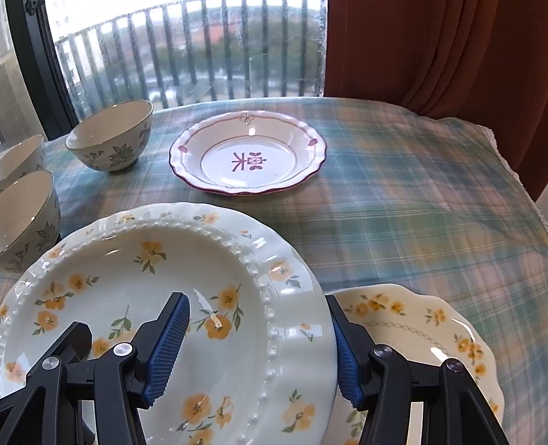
Point (367, 407) and the red-patterned dish: which of them is farther from the lens?
Answer: the red-patterned dish
Estimate depth: point (118, 257).
Answer: 14 centimetres
Locate a yellow-flowered plate and estimate the distance from the camera (centimetres).
Answer: (179, 282), 14 centimetres
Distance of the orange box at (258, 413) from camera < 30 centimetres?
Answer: not in frame
Tell me the distance from the viewpoint to the smaller flowered plate at (423, 332).
Answer: 15 centimetres
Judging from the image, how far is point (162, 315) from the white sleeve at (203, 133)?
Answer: white sleeve not found
How much distance separates the camera from the plaid tablecloth at (402, 206)?
Answer: 27 centimetres
